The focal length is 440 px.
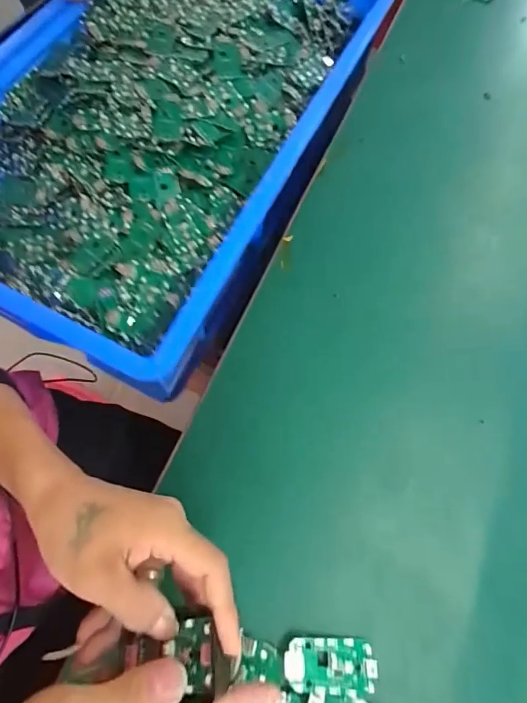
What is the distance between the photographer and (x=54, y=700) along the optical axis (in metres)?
0.242

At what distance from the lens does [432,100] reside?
1.692 ft

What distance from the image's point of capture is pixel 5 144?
1.666ft

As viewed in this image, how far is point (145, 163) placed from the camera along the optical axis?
0.505 meters

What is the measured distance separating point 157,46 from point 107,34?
0.232 ft

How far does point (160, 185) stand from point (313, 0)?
1.244ft

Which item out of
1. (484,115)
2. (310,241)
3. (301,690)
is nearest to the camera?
(301,690)

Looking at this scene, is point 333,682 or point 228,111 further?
point 228,111

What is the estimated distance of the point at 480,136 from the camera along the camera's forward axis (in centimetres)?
51.1

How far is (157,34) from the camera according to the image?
0.519m

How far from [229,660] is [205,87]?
1.856ft

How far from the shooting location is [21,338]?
653 mm

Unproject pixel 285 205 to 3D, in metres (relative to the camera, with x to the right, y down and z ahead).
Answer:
(0.020, -0.158, 0.451)

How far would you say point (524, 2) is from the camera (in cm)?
56.2

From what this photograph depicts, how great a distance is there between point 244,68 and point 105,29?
195 millimetres

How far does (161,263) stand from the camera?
48.1 cm

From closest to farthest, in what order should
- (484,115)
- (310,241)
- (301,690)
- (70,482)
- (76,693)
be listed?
(76,693), (70,482), (301,690), (310,241), (484,115)

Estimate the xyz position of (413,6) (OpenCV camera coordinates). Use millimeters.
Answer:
(193, -455, 541)

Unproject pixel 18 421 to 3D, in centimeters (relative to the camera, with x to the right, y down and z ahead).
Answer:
(-17.3, 4.6, 30.0)

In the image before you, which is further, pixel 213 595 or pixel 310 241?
pixel 310 241

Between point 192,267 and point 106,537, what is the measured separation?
30.3 centimetres

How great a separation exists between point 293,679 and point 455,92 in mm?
601

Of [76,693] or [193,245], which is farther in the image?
[193,245]
